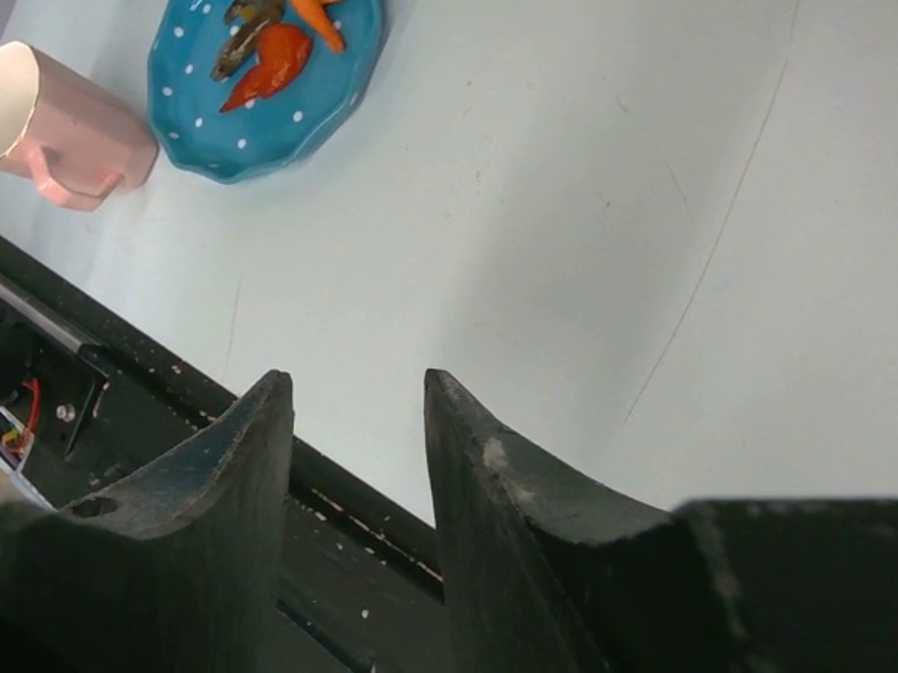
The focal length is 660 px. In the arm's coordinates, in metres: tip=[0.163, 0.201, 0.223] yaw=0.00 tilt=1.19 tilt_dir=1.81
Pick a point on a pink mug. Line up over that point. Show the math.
Pink mug: pixel (35, 123)
Where the gripper would land: (577, 427)
Gap right in the image ≈ -0.287 m
Gap up in the image ≈ 0.191 m
Image right, in the arm's axes = (cos(yaw), sin(yaw)) = (cos(0.00), sin(0.00)) = (1.000, 0.000)
Image up, in the arm's axes = (-sin(yaw), cos(yaw)) = (0.000, 1.000)
Move = gap right * image right + gap up * image up = -0.287 * (1.000, 0.000) + 0.191 * (0.000, 1.000) = (-0.287, 0.191) m
Goal = tip + move = (0.163, 0.201) + (-0.287, 0.191) = (-0.124, 0.392) m
Distance to move = sqrt((-0.287)^2 + 0.191^2) = 0.345 m
Already lined up (within 0.02 m)? 0.345 >= 0.02, so no
